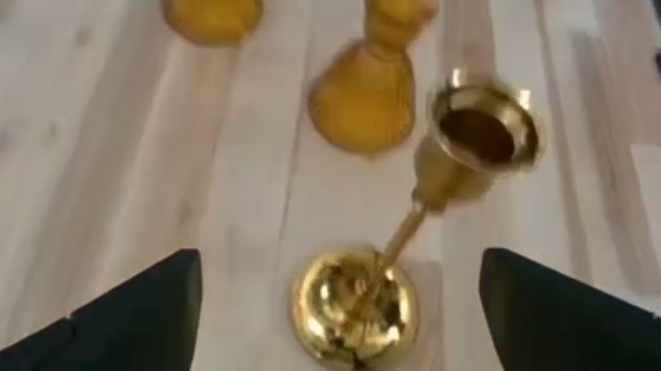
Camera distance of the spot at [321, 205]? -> Roughly 0.300 metres.
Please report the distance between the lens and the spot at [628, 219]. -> 0.330 metres from the camera.
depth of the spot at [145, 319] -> 0.075 metres.
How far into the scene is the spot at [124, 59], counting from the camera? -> Close to 0.329 metres.
